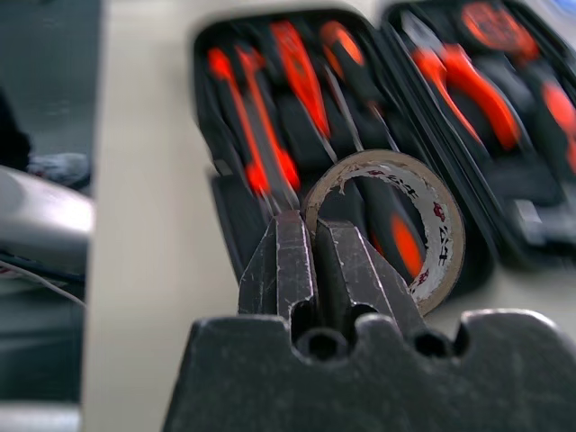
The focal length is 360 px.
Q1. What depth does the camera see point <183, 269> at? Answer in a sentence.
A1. The distance from the camera to point <183, 269> is 19.7 centimetres.

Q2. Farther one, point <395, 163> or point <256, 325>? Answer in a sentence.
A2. Of point <395, 163> and point <256, 325>, the more distant from the viewpoint is point <395, 163>.

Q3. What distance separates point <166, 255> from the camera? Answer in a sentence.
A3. The image puts point <166, 255> at a depth of 20.1 centimetres.

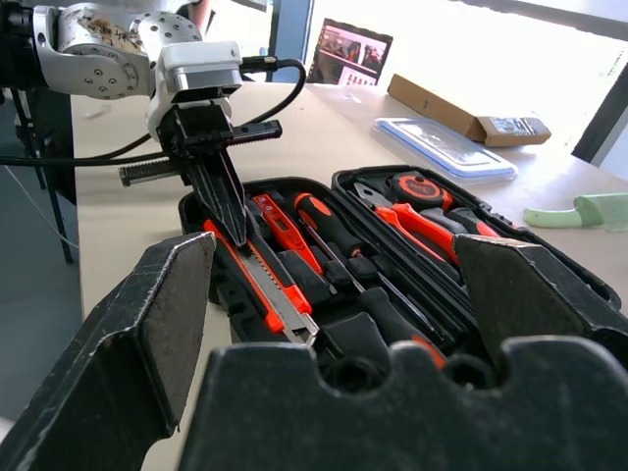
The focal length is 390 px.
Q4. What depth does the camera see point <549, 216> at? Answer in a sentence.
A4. The distance from the camera to point <549, 216> is 43.1 centimetres.

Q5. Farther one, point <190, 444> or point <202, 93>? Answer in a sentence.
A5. Of point <190, 444> and point <202, 93>, the more distant from the viewpoint is point <202, 93>.

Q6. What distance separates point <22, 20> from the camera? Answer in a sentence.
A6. The image puts point <22, 20> at a depth of 25.8 centimetres.

